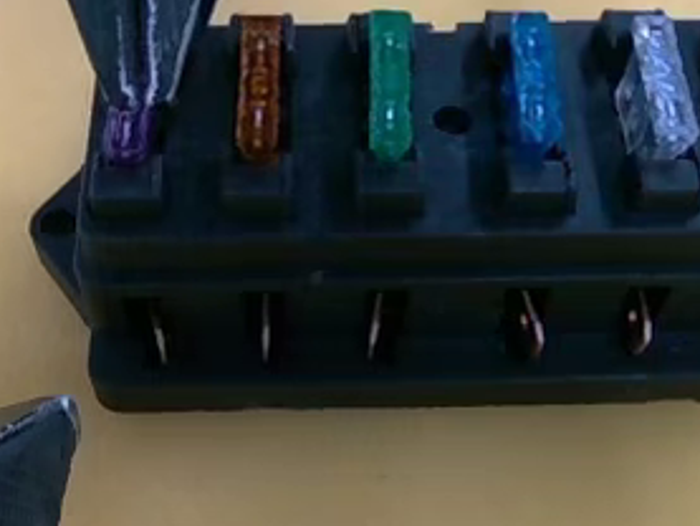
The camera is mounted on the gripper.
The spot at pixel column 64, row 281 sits 136 mm from the camera.
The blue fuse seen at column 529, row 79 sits 120 mm from the camera.
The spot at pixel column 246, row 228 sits 115 mm from the camera.
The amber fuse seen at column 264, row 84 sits 119 mm from the camera.
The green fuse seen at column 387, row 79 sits 120 mm from the camera.
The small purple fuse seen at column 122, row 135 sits 115 mm from the camera.
